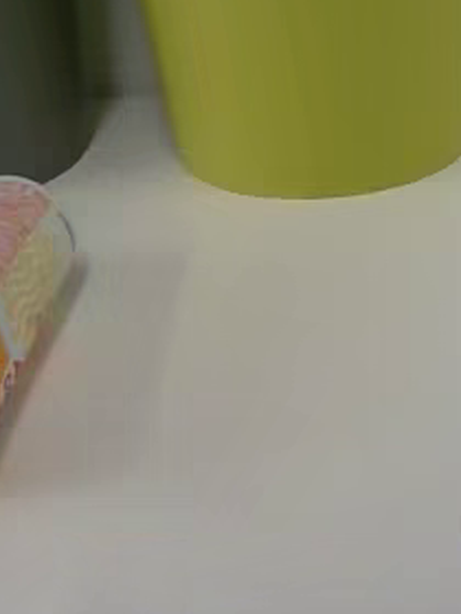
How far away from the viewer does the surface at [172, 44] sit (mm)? About 399 millimetres from the camera.
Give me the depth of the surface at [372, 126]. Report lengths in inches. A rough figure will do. I'd say 15 inches.
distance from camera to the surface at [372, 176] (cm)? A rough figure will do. Roughly 40 centimetres from the viewpoint.
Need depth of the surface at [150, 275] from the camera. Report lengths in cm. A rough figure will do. Around 36 centimetres.
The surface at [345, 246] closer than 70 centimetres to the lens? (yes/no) Yes.
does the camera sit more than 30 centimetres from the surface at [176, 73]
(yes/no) Yes.
